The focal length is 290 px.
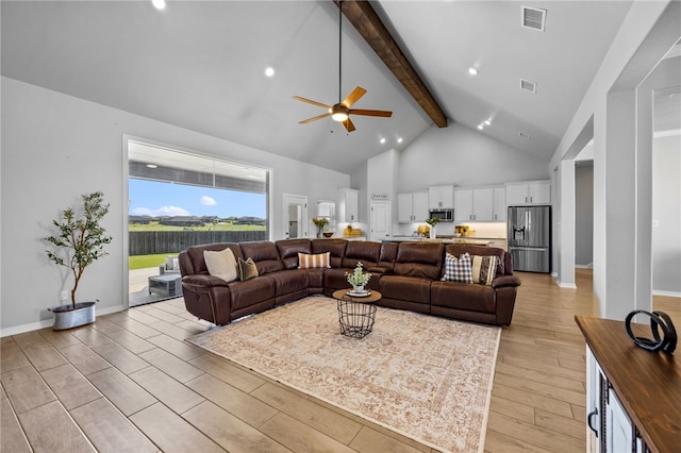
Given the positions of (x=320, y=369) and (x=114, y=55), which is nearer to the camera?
(x=320, y=369)

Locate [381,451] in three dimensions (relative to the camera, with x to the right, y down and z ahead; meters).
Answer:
(0.24, 1.32, 1.67)

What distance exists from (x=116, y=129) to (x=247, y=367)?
4013mm

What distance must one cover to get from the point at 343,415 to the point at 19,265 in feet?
13.9

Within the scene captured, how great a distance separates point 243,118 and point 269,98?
642 mm

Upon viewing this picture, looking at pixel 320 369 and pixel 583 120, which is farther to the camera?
pixel 583 120

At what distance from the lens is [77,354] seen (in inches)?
113

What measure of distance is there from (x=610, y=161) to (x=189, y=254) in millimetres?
4973

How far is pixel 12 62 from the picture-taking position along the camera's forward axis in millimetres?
3219

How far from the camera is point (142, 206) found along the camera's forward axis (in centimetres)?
537

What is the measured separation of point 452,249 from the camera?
442 cm

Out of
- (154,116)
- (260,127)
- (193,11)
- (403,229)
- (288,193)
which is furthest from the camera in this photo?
(403,229)

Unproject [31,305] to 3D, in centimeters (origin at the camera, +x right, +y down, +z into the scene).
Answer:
(-382, 98, 352)

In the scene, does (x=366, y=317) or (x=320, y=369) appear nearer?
(x=320, y=369)

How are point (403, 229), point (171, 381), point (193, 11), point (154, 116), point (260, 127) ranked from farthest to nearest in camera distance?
point (403, 229)
point (260, 127)
point (154, 116)
point (193, 11)
point (171, 381)

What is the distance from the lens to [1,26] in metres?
2.91

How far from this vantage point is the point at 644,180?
2.68 m

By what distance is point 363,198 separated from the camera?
928 centimetres

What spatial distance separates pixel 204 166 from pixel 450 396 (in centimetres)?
575

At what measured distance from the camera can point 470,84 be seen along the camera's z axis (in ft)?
16.5

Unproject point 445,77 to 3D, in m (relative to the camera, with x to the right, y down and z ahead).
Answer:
(1.93, -2.75, 5.24)

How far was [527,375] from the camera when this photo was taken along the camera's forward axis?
2471 mm

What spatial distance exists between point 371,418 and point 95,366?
8.49 ft
